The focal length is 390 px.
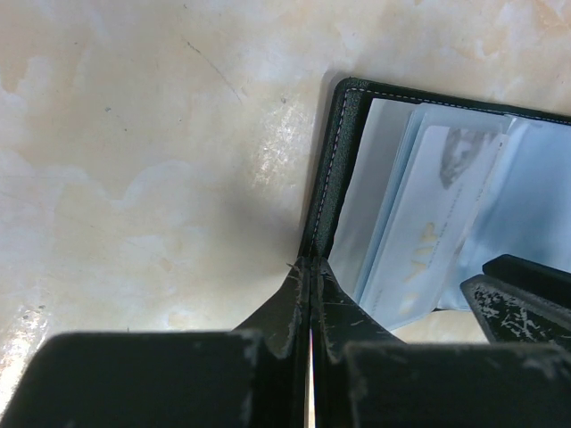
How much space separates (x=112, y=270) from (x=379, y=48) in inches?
4.51

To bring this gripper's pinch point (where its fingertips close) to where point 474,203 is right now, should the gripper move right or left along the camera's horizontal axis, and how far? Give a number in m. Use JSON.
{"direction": "right", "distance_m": 0.066}

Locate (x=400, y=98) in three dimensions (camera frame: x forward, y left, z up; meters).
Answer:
(0.131, -0.040, 0.040)

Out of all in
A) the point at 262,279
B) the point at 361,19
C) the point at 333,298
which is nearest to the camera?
the point at 333,298

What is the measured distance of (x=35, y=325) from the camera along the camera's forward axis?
12.7 cm

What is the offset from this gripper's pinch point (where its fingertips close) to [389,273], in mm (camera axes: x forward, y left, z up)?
(3, -32, -4)

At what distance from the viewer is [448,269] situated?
0.540 ft

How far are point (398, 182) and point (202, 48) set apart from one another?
0.077 m

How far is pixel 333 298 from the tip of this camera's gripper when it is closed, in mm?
49

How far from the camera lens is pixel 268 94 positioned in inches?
4.78

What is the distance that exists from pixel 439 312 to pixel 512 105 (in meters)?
0.109

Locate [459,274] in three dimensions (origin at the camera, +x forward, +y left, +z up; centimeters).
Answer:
(17.3, -8.1, -2.8)

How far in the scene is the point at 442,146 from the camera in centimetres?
13.0

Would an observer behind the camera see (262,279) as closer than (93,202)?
No

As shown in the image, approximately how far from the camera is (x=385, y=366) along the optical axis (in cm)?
3.1

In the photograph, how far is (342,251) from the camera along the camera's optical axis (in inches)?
5.82

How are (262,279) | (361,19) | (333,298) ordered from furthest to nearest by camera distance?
(262,279)
(361,19)
(333,298)

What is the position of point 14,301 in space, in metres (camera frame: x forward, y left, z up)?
(0.122, 0.082, -0.027)

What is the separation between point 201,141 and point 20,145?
0.047 m

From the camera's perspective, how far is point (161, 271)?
13.4 centimetres

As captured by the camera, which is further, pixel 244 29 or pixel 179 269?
pixel 179 269

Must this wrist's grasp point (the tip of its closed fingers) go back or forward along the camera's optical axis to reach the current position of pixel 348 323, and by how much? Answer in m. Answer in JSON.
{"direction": "back", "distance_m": 0.065}

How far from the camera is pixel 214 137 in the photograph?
0.121m

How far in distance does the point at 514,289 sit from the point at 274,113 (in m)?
0.113

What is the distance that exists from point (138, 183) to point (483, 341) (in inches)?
8.53

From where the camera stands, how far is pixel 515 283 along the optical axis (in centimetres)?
15.8
